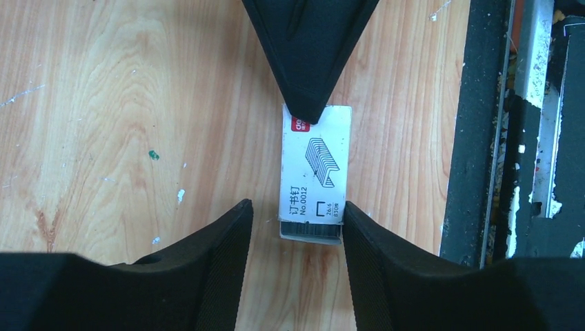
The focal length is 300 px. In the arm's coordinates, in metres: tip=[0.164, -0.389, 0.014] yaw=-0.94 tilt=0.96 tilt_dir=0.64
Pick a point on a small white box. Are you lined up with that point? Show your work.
Small white box: at (315, 144)
Where the gripper would land if lowered straight down: (296, 205)
Error right in the picture ≈ 0.008 m
Error up in the picture ≈ 0.028 m
Picture right, in the arm's axes = (cos(yaw), sin(yaw)) = (cos(-0.94), sin(-0.94)) = (0.590, -0.808)
Picture up, in the arm's axes = (-sin(yaw), cos(yaw)) = (0.808, 0.590)
Move = error right × picture right + error up × picture up = 0.008 × (0.590, -0.808) + 0.028 × (0.808, 0.590) = (0.027, 0.010) m
Goal = tip + move = (0.164, -0.389) + (0.027, 0.010) = (0.191, -0.379) m
Length of the move = √(0.027² + 0.010²) = 0.029 m
Lined up (within 0.02 m)? 0.029 ≥ 0.02, so no
